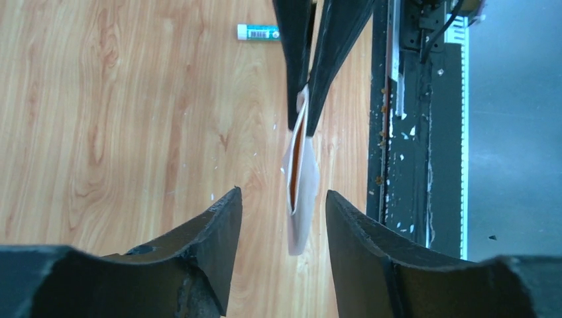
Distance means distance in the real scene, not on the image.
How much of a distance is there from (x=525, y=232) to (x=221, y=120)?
486 millimetres

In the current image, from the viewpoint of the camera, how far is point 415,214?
0.411 metres

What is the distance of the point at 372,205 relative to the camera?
1.345 ft

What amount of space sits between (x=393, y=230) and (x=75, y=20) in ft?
1.685

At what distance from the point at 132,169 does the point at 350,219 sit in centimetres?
33.9

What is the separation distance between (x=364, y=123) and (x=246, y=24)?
0.215 m

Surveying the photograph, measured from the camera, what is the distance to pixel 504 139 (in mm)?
446

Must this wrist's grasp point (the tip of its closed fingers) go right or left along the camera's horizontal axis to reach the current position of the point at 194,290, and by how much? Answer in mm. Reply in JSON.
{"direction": "left", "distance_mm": 22}

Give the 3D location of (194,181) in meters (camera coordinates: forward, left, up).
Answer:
(0.372, 0.119, -0.026)

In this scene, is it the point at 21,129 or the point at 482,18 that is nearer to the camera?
the point at 21,129

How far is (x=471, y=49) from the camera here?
0.456 meters

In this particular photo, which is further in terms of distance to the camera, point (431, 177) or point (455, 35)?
point (455, 35)

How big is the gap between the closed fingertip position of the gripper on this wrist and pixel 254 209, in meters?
0.238

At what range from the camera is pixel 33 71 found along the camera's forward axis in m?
0.357

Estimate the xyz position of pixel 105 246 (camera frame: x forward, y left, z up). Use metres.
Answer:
(0.348, 0.222, -0.103)

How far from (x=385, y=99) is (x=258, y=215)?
25.3cm

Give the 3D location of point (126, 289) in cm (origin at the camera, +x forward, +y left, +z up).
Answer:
(4.7, 2.6, -2.1)

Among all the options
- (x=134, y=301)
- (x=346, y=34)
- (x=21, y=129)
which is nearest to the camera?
(x=134, y=301)

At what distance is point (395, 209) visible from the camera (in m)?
0.409

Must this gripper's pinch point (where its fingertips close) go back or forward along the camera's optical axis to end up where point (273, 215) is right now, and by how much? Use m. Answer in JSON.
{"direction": "forward", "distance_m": 0.233}

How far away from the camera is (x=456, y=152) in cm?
43.0

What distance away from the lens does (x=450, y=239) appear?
41.3 cm

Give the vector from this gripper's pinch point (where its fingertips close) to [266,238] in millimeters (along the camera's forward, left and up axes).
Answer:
(229, 24, -84)

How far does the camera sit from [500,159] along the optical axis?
441 millimetres

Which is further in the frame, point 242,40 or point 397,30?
point 397,30

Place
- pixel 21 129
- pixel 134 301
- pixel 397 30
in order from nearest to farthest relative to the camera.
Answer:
pixel 134 301
pixel 21 129
pixel 397 30

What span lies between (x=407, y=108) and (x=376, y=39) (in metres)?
0.118
